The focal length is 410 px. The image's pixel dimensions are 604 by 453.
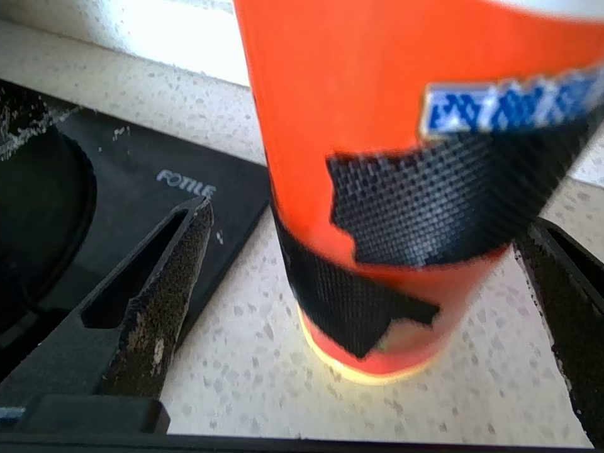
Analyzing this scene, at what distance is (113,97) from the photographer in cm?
23.5

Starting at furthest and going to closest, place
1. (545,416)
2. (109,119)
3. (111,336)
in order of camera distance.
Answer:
(109,119) → (545,416) → (111,336)

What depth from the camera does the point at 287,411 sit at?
13.3cm

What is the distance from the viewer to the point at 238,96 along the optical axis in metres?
0.23

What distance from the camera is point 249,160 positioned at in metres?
0.20

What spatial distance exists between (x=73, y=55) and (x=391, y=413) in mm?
275

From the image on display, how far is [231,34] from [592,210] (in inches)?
7.93

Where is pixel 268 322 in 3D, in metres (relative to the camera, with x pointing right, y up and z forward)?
(-0.012, -0.035, 0.151)

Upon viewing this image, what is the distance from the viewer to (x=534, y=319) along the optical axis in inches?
5.64

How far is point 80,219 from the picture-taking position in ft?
0.61

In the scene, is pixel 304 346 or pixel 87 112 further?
pixel 87 112

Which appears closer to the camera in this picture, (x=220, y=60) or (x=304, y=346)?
(x=304, y=346)

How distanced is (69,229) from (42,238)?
0.01m

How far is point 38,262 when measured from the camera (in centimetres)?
17.4

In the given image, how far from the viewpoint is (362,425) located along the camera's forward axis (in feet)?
0.42

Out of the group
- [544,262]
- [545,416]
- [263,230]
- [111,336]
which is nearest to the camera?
[111,336]

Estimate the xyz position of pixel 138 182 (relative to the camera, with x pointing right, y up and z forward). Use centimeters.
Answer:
(-7.6, 2.1, 19.5)

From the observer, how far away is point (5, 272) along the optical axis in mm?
173

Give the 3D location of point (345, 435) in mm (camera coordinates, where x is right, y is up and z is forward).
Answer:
(14, -67, 130)

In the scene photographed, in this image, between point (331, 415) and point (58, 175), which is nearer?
point (331, 415)

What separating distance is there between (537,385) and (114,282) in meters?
0.13

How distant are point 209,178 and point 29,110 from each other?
0.400ft
